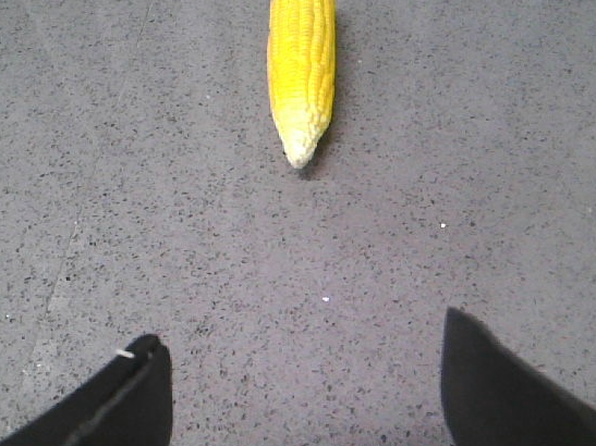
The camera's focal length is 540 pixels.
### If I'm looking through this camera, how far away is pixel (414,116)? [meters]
It's about 0.376 m away.

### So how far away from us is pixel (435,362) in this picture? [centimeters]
It's roughly 26.9 cm from the lens.

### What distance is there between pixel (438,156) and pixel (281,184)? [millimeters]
Just about 106 mm.

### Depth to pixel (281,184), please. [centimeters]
Around 33.9 cm.

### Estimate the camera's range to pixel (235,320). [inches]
Approximately 11.2 in.

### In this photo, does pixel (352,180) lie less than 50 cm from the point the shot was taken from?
yep

